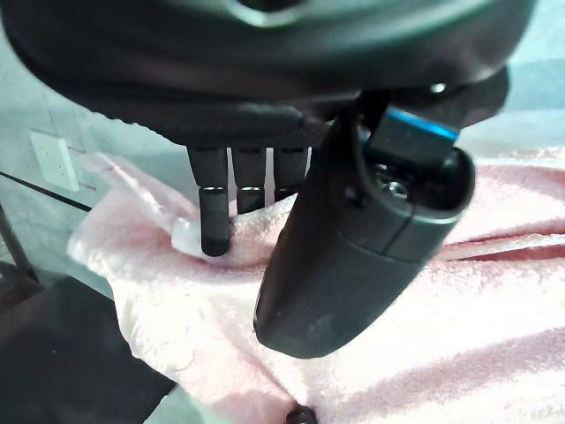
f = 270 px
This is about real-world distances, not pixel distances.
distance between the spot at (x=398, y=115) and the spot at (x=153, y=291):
197 millimetres
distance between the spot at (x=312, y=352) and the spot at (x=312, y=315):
15 millimetres
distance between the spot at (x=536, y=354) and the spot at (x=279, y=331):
136 millimetres
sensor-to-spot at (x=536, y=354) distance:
125 millimetres
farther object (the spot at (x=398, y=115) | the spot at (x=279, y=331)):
the spot at (x=279, y=331)
